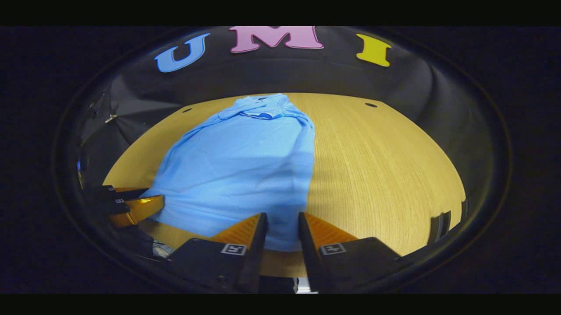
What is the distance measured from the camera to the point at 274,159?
226 millimetres

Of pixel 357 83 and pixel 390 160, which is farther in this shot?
pixel 357 83

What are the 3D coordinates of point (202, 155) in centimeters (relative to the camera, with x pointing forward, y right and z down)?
(24.5, -16.6, -2.9)

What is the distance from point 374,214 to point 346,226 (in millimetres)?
50

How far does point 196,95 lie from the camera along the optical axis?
0.556 m

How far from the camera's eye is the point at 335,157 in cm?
22.1

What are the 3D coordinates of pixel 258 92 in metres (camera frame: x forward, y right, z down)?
(0.582, -0.119, -0.457)

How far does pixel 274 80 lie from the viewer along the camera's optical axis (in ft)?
1.655

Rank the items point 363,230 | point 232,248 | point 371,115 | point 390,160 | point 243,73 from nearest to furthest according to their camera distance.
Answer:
point 232,248 < point 363,230 < point 390,160 < point 371,115 < point 243,73

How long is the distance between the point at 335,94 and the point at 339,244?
2.375ft

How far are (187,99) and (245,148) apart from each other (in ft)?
2.599

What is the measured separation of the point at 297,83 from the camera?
1.673ft

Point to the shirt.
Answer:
(245,175)

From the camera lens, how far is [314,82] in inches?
19.38

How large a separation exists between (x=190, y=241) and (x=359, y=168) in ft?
0.817

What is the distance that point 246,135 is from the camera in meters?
0.285

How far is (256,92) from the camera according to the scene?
1.915 feet

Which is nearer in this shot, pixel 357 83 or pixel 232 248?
pixel 232 248

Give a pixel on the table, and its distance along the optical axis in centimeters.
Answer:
(381, 175), 18.2 centimeters
